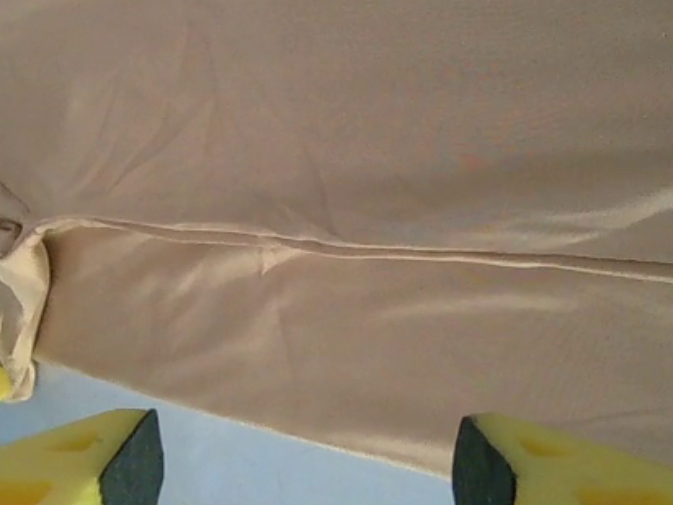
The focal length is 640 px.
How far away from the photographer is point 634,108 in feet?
0.530

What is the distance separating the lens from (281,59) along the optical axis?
212 mm

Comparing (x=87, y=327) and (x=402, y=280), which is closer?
(x=402, y=280)

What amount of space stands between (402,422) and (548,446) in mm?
167

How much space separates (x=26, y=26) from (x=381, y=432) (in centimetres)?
23.6

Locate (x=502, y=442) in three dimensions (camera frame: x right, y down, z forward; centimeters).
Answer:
(2.0, 2.3, 8.2)

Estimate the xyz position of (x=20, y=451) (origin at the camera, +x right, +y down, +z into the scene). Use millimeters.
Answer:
(-38, 24, 75)

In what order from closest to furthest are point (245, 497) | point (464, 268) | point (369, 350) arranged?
point (464, 268)
point (369, 350)
point (245, 497)

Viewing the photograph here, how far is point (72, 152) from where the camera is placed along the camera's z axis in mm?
290

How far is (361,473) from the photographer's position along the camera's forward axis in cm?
26.6

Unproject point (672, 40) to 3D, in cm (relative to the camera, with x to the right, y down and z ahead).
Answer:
(7.9, -5.0, 15.2)

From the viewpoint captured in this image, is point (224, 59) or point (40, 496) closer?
point (40, 496)

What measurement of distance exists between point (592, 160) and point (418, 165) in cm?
5.0

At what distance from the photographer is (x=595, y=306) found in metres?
0.187

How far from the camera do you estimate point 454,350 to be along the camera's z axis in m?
0.219

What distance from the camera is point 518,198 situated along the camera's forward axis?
0.186 meters

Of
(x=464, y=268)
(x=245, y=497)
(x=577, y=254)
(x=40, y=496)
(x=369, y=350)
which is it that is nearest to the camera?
(x=40, y=496)

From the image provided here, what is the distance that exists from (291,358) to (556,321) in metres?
0.110

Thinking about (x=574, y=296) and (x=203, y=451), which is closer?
(x=574, y=296)

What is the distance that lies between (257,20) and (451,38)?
2.76 inches

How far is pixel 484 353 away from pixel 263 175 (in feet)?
0.322

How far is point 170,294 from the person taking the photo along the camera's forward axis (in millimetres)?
290

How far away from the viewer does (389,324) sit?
229 mm
